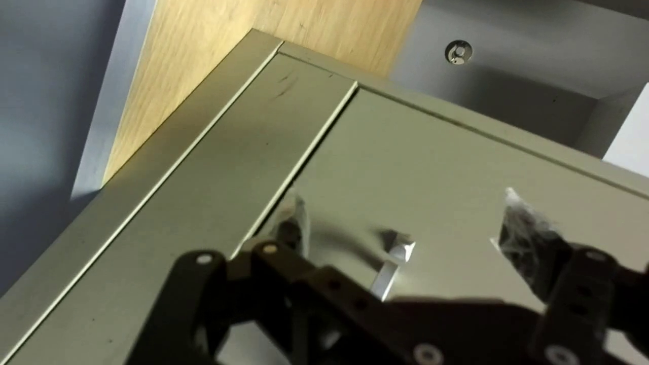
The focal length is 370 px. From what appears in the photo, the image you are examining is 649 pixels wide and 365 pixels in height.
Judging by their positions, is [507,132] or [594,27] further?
[594,27]

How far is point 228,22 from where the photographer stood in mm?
321

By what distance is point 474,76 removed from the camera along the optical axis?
1.030 metres

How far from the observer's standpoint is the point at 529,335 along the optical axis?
0.084 meters

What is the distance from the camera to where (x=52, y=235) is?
276 mm

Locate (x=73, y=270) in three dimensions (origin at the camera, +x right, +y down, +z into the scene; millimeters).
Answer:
(-173, 59, 255)

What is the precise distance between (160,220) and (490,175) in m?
0.241

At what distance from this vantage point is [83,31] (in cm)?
23.4

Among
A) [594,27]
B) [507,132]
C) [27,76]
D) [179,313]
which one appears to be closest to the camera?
[179,313]

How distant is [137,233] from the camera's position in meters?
0.265

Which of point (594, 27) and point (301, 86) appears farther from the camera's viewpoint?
point (594, 27)

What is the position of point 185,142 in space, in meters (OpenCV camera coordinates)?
(-0.114, -0.034, 0.300)

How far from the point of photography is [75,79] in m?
0.244

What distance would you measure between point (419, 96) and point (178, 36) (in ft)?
0.638

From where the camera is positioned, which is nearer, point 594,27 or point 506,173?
point 506,173

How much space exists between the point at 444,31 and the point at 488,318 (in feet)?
3.465

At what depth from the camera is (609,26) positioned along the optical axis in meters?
0.869

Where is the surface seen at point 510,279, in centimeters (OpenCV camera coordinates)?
(11.7, 6.1, 23.6)

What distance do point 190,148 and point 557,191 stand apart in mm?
276

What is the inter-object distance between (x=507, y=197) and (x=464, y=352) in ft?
0.655

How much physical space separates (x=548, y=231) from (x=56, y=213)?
1.022 feet

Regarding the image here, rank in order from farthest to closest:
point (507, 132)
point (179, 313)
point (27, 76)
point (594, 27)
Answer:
point (594, 27) → point (507, 132) → point (27, 76) → point (179, 313)

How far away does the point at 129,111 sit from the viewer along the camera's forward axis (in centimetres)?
28.0
